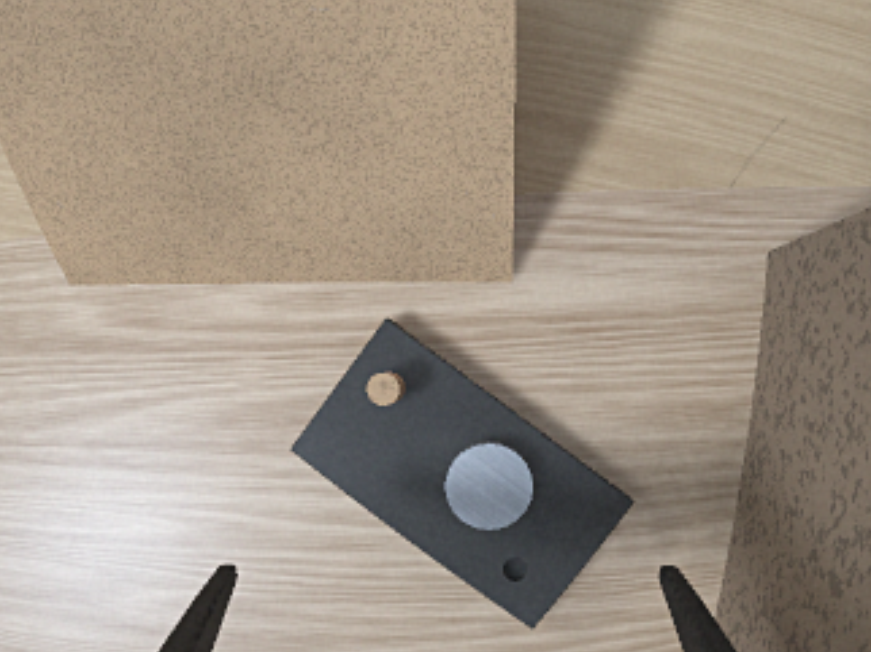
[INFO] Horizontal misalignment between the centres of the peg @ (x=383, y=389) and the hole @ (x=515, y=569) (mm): 59 mm
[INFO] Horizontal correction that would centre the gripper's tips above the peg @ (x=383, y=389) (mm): 42 mm
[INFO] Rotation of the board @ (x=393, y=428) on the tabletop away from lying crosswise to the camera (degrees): 37 degrees
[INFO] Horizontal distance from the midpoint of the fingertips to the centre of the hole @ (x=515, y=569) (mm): 18 mm
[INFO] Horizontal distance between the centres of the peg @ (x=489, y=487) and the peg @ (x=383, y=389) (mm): 36 mm
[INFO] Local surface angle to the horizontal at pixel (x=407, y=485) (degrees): 0 degrees
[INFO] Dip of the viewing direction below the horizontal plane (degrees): 84 degrees
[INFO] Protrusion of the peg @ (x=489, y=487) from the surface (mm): 6 mm
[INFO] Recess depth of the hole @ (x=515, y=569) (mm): 3 mm
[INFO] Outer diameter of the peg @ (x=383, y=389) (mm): 8 mm
